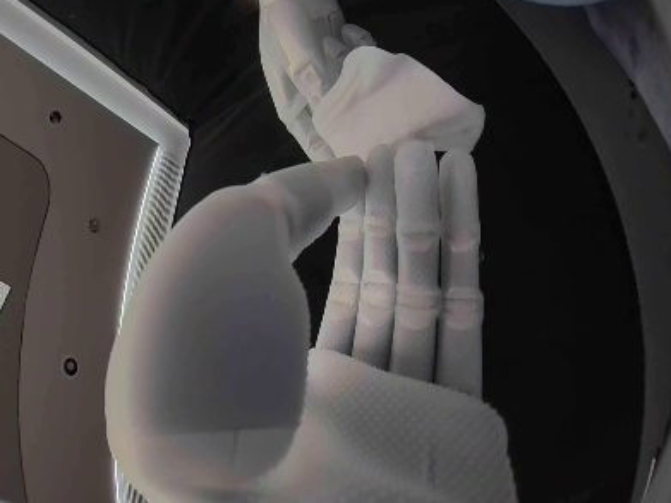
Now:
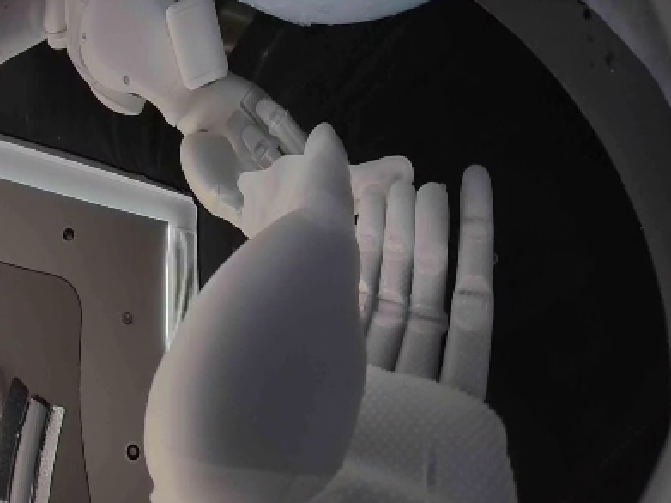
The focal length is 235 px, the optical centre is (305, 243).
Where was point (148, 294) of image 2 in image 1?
[121, 209]
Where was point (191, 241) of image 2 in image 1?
[176, 172]
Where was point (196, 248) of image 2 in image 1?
[180, 181]
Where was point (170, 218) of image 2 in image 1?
[161, 141]
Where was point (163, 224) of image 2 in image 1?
[153, 144]
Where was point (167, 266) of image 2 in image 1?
[147, 188]
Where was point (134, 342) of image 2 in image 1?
[96, 253]
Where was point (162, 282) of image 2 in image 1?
[138, 202]
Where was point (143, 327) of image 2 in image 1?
[108, 240]
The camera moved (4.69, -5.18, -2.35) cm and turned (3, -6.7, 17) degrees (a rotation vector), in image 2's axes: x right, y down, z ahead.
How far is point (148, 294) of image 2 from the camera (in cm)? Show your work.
Match in image 1: (121, 209)
Lens distortion: too large to triangulate
Depth by eye ≈ 122.2 cm
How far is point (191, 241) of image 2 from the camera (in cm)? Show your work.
Match in image 1: (176, 172)
Lens distortion: too large to triangulate
Depth by eye ≈ 154.5 cm
